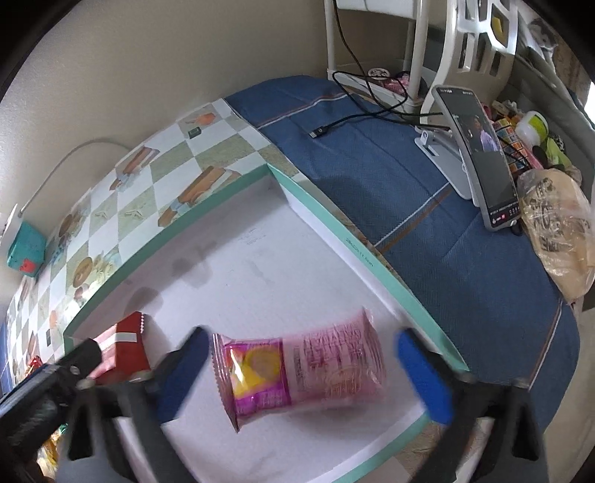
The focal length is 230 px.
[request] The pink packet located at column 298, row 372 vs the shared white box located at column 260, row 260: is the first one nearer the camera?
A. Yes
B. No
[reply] A.
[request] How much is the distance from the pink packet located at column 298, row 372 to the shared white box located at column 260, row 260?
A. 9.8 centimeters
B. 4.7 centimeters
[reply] A.
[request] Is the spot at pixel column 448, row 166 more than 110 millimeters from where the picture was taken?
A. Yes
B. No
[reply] A.
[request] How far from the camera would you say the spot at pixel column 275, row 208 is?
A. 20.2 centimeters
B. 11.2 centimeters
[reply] A.
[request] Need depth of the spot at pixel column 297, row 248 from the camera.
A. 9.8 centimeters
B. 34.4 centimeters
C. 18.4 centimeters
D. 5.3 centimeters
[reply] C.
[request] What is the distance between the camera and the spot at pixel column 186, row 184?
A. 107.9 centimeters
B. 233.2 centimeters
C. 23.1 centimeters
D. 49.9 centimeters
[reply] C.
